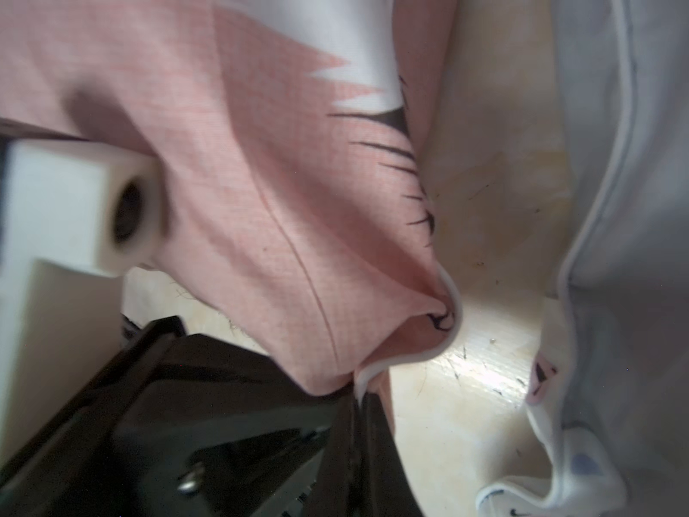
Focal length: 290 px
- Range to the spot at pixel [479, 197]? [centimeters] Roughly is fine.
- roughly 15 cm
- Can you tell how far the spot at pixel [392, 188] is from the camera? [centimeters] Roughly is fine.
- roughly 9 cm
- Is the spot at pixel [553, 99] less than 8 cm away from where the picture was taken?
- no
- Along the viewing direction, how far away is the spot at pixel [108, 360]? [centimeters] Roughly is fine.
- roughly 11 cm
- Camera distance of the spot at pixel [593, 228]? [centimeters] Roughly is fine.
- roughly 9 cm
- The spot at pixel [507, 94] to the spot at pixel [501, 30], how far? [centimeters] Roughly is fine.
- roughly 3 cm
